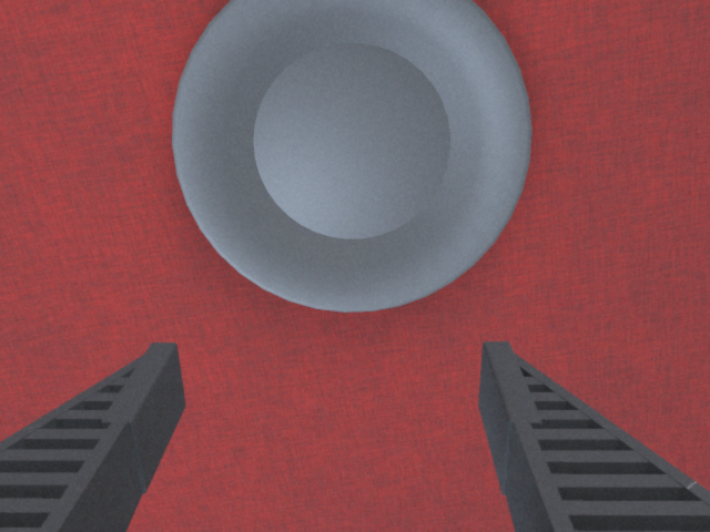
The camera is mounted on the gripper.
(1) how much do we translate the arm in the plane perpendicular to the gripper's axis to target the spot at [415, 58]
(in cm) Just the number. Positive means right and down.
Solution: (3.6, -4.9)
(2) What lateral correction lines the TCP up with the spot at [6, 263] in cm? Just the number. Positive means right.
Solution: -24.3
(3) Where's the spot at [414, 425] relative to you, gripper frame, all three ways in cm? Just the number. Count right and down and forward as positive.
Solution: (4.6, 22.4, 27.9)
(4) Would moving the gripper 14 cm in its pointing direction leave it still before the plate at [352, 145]?
Solution: Yep.
(5) Project the fingertip-to-spot at [415, 58] vector onto the approach axis: how long is it in cm? Just the number.
Solution: 27.3
(6) Along the approach axis only, how far from the fingertips to the spot at [6, 263] in cm? Just the number.
Solution: 27.1
